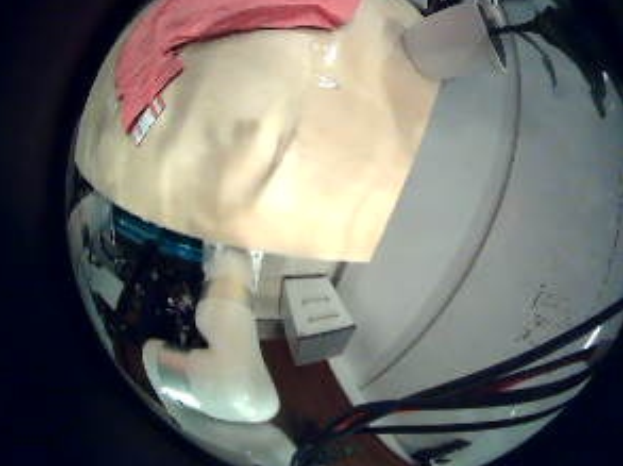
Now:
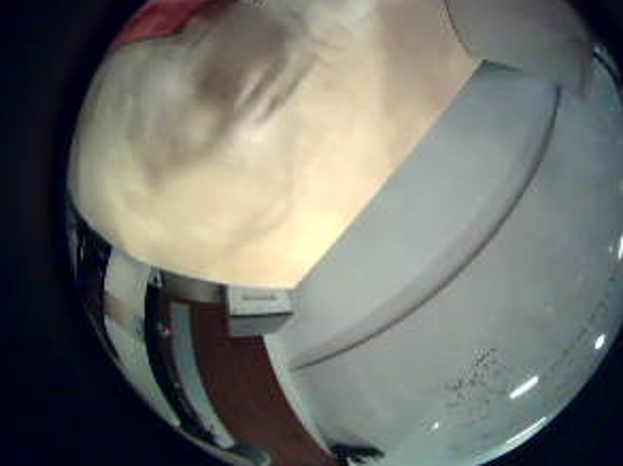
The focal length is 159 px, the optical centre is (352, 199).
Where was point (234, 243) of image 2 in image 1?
[336, 216]
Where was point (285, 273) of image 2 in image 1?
[364, 241]
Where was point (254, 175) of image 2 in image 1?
[348, 169]
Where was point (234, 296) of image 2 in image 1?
[301, 319]
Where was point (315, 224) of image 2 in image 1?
[378, 196]
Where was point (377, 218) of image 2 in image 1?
[410, 212]
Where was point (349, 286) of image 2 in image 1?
[405, 278]
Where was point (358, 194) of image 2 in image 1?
[397, 174]
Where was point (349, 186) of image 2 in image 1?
[391, 169]
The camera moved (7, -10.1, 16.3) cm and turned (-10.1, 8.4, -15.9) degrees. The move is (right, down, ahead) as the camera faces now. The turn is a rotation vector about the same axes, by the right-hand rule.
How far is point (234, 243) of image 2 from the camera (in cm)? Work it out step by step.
Same point in image 1: (336, 216)
Lens distortion: too large to triangulate
Depth by eye ≈ 17.7 cm
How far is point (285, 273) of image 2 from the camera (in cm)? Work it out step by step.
Same point in image 1: (364, 241)
Lens distortion: too large to triangulate
Depth by eye ≈ 26.2 cm
